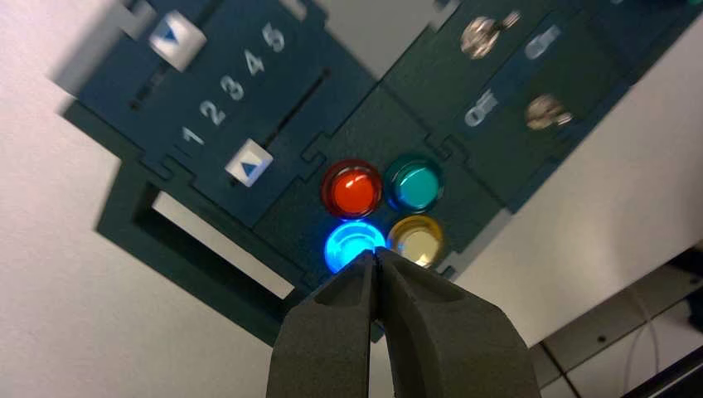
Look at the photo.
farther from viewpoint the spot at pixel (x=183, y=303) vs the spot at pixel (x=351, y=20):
The spot at pixel (x=183, y=303)
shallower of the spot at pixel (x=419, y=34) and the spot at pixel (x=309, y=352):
The spot at pixel (x=309, y=352)
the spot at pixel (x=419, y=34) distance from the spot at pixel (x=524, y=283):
24.4 cm
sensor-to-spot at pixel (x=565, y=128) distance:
19.9 cm
